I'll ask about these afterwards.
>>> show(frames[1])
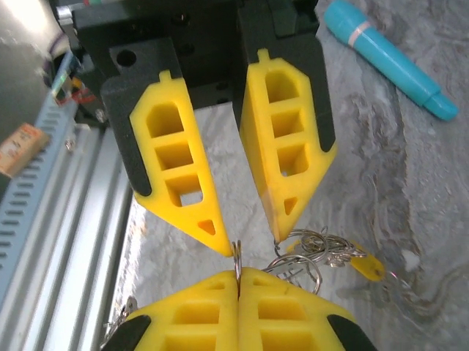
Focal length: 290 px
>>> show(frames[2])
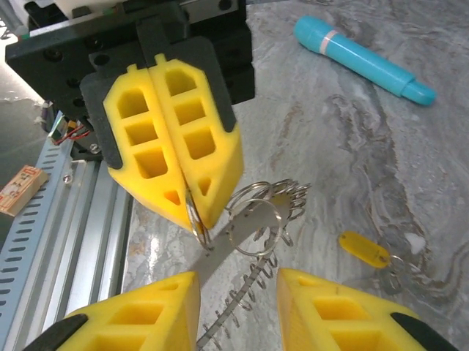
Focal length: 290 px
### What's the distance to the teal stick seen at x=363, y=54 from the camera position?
402 mm

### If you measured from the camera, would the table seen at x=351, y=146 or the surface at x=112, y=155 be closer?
The surface at x=112, y=155

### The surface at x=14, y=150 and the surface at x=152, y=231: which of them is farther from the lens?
The surface at x=14, y=150

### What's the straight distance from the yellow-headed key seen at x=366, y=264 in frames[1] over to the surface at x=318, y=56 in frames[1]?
249 mm

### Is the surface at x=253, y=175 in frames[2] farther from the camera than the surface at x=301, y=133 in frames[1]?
Yes

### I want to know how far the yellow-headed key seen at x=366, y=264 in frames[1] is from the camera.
283 mm

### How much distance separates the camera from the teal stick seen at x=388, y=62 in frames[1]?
385 mm

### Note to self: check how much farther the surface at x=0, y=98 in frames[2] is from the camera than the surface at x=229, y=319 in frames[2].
204 mm

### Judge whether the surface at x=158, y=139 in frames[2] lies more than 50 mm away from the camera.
Yes

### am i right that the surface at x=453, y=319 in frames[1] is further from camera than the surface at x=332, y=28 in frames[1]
No

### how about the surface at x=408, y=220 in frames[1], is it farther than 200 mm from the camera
Yes

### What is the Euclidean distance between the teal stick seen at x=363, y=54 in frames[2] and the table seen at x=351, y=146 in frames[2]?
148 mm

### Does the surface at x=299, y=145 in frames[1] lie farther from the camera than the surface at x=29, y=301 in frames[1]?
No

